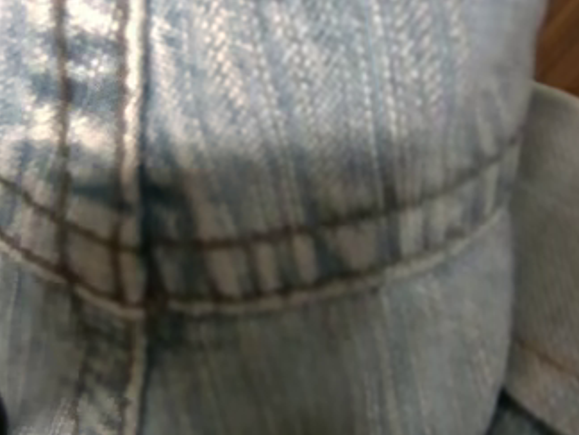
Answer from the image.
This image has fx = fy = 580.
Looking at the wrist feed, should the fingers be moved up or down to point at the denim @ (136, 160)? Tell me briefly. Up, in the image.
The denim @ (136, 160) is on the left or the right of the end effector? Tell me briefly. Should be left.
